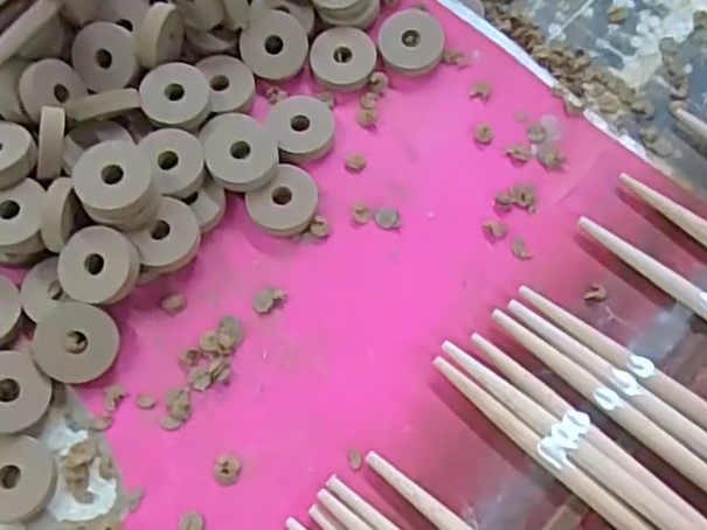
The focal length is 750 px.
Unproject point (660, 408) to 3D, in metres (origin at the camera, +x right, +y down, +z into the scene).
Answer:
(0.136, 0.063, 0.330)

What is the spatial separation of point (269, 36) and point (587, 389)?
0.237m

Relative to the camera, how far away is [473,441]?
1.096 ft

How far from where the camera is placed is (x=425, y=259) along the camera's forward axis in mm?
366

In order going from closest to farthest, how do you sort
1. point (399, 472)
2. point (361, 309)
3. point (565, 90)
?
point (399, 472) < point (361, 309) < point (565, 90)

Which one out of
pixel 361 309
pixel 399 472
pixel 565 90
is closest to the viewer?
pixel 399 472

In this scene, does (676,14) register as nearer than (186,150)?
No

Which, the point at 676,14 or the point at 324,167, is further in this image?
the point at 676,14

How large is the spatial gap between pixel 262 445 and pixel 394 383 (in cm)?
6.6

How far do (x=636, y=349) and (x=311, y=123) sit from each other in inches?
7.60

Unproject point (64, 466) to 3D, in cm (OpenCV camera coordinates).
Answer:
(-12.5, 8.8, 32.5)

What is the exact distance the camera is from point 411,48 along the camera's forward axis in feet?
1.310

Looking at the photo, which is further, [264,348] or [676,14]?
[676,14]

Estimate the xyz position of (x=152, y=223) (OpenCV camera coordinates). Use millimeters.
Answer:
(-94, -19, 349)

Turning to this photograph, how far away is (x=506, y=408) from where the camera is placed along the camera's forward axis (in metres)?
0.328

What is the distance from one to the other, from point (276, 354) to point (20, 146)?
0.501ft

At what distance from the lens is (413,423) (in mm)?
337

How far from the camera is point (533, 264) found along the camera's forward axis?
36.6 centimetres

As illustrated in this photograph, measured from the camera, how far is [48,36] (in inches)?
15.14

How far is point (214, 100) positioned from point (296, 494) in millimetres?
198

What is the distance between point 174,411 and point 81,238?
0.293ft

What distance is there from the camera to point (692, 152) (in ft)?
1.287

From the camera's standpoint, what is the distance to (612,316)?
1.170 feet
